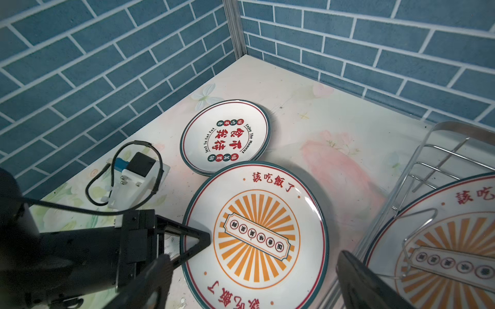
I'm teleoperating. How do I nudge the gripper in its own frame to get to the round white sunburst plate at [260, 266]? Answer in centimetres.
right by 1.3 cm, down by 13.9 cm and forward by 9.0 cm

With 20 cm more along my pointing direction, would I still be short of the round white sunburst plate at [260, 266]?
no

